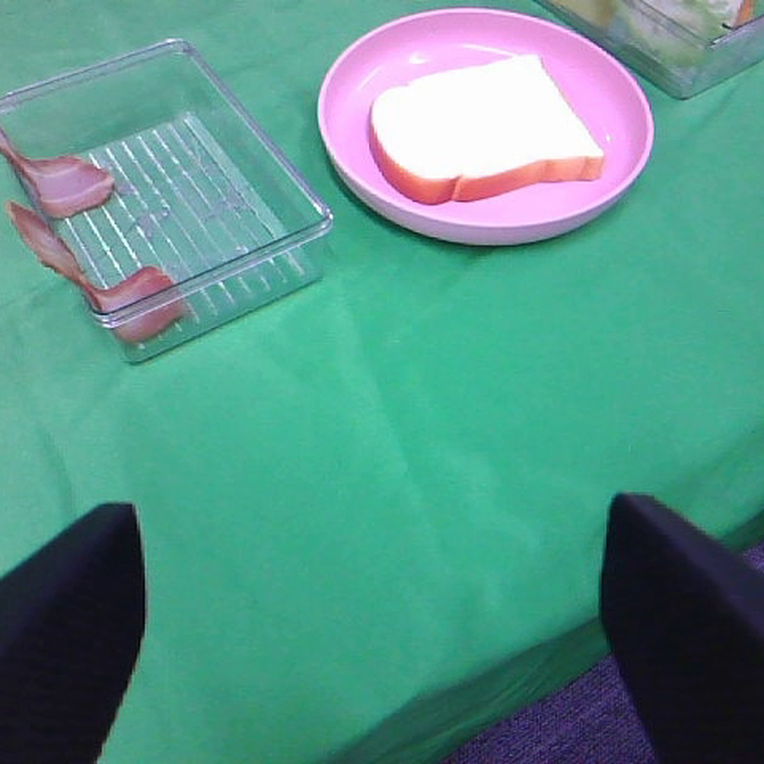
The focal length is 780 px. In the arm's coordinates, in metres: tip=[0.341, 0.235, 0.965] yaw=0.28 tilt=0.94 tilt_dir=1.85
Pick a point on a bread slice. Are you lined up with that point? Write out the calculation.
Bread slice: pixel (467, 134)
Where the gripper would land if lowered straight down: (352, 745)
Error right in the picture ≈ 0.066 m
Error up in the picture ≈ 0.339 m
Picture right, in the arm's axes = (cos(yaw), sin(yaw)) = (cos(0.28), sin(0.28)) = (0.961, 0.276)
Picture up, in the arm's axes = (-sin(yaw), cos(yaw)) = (-0.276, 0.961)
Move = error right × picture right + error up × picture up = 0.066 × (0.961, 0.276) + 0.339 × (-0.276, 0.961) = (-0.030, 0.344) m
Target = tip + move = (0.341, 0.235) + (-0.030, 0.344) = (0.311, 0.579) m
Distance to move = √((-0.030)² + 0.344²) = 0.345 m
Lined up (within 0.02 m)? 0.345 ≥ 0.02, so no
